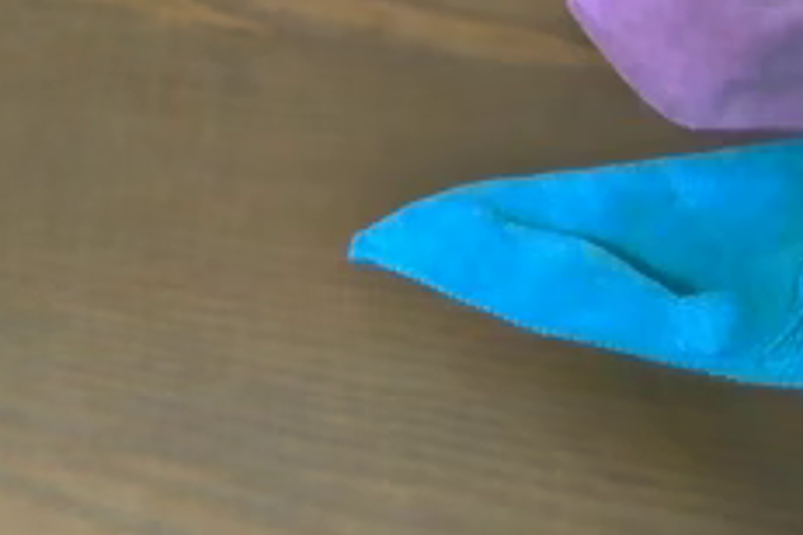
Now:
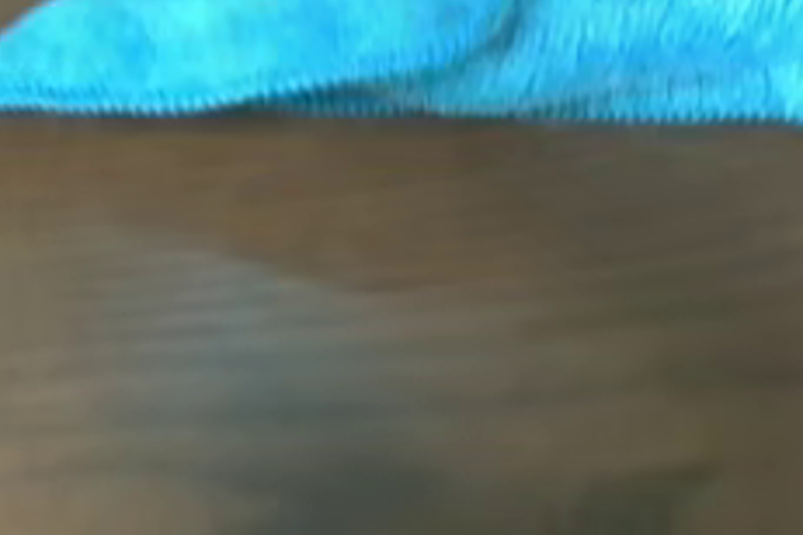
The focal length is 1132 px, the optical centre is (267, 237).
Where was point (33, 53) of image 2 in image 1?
[429, 239]
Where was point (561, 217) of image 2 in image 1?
[772, 464]
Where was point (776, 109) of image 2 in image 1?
out of view
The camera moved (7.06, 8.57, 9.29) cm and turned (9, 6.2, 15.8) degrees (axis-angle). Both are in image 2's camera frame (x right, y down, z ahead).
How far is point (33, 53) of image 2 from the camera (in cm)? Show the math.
Match in image 1: (429, 239)
Lens distortion: small
Without the rotation = (429, 239) rotated by (-9, -6.2, -15.8) degrees = (327, 388)
Shift in y = 388 - 53 = 335 px
Pixels from centre = 388 - 237 = 151 px
Depth = (focal length · move down - pixels from centre · move ahead) / shift = (1132 · 8.57 - 151 · 9.29) / 335 = (9701.24 - 1402.79) / 335 = 8298.45 / 335 = 24.8 cm
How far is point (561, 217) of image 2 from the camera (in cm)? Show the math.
Match in image 1: (772, 464)
Lens distortion: small
Without the rotation = (772, 464) rotated by (-9, -6.2, -15.8) degrees = (713, 509)
Shift in y = 509 - 217 = 292 px
Pixels from centre = 509 - 237 = 272 px
Depth = (focal length · move down - pixels from centre · move ahead) / shift = (1132 · 8.57 - 272 · 9.29) / 292 = (9701.24 - 2526.88) / 292 = 7174.36 / 292 = 24.6 cm
